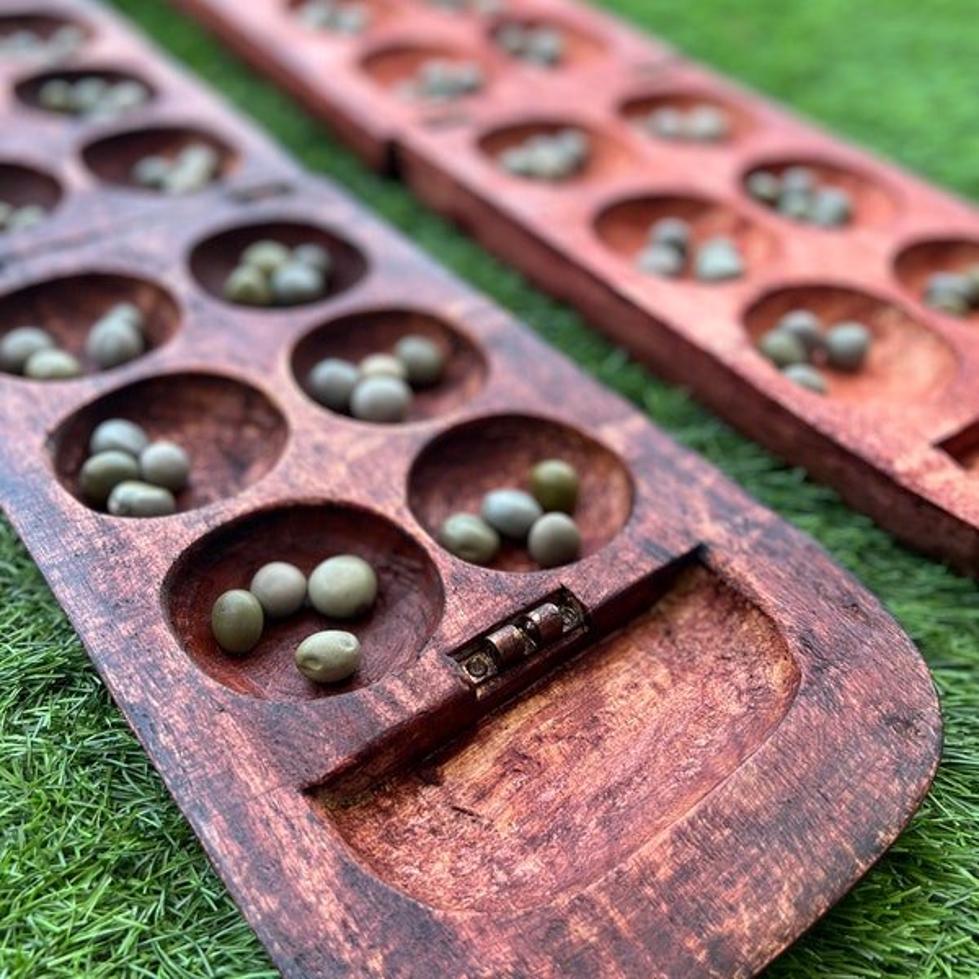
What is the distance between the mancala seed at 237,620 and the green-gray seed at 141,500, measured point to point? Use cm. A rough figure will do. Tell me briefly.
Around 4 cm.
how far away is the mancala seed at 237,620 from the camera in this shot
Use cm. A rough figure will do. Tell me briefly.
It's 35 cm away.
Does the round pit in wood at 281,637 fall at a range of less than 80 cm from the camera?
Yes
i need the depth for point 767,229
Use cm. A rough figure will do. Tell me briefly.
I'd estimate 49 cm.
Find the distance between the metal hinge and the camera. Use cm. A rough figure will do. Tell me briefly.
It's roughly 35 cm from the lens.
